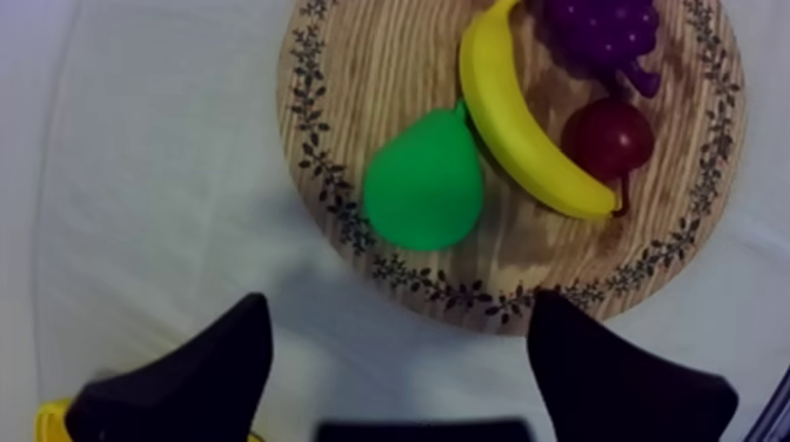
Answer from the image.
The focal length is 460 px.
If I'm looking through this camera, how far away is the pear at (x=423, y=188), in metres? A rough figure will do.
0.25 metres from the camera.
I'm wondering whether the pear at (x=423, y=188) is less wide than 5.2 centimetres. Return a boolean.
False
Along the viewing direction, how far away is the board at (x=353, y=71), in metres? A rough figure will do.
Depth: 0.29 metres.
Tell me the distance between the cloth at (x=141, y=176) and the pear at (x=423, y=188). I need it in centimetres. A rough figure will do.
My estimate is 24 centimetres.
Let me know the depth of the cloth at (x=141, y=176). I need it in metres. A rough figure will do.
Somewhere near 0.33 metres.
